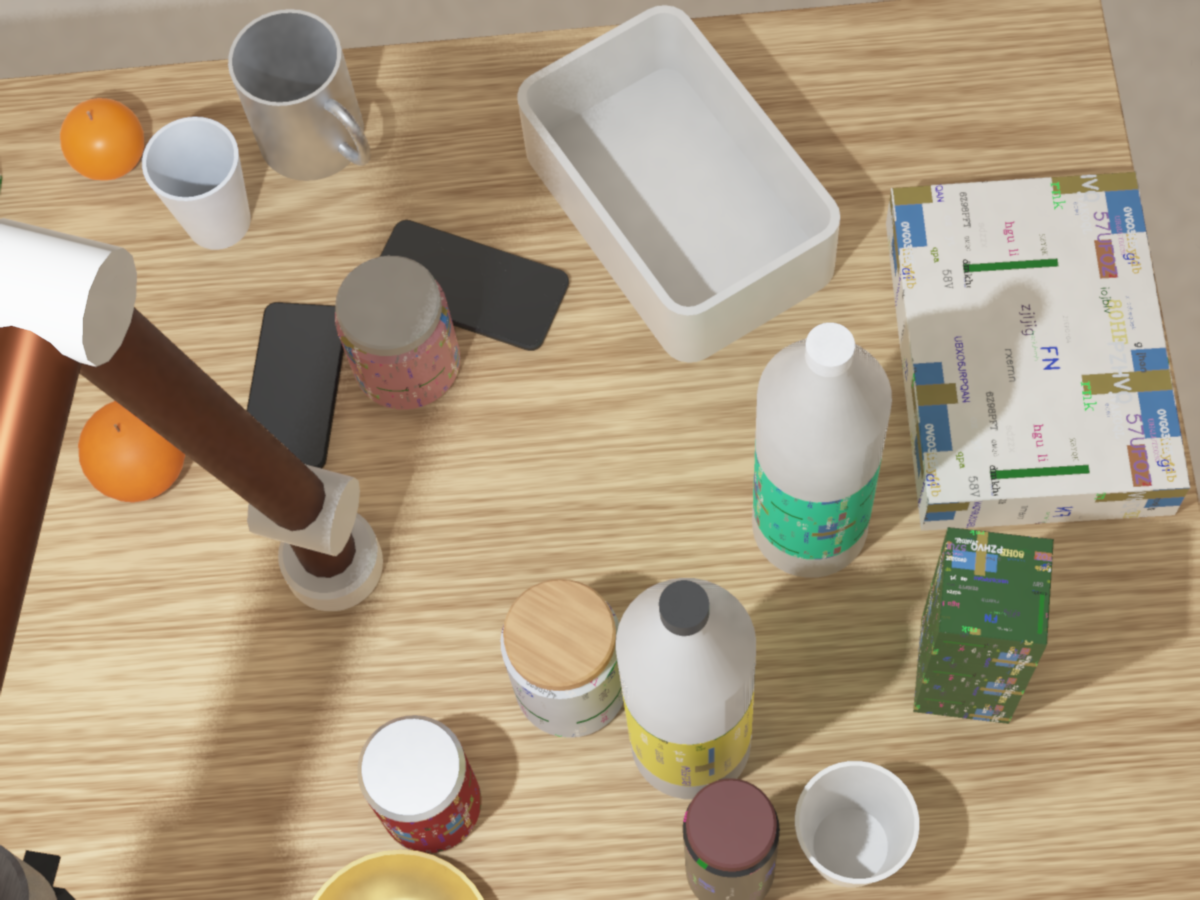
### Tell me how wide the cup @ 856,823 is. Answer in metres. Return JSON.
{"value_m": 0.09}

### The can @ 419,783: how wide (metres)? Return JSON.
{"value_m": 0.07}

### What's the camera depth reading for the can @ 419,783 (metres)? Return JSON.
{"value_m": 1.38}

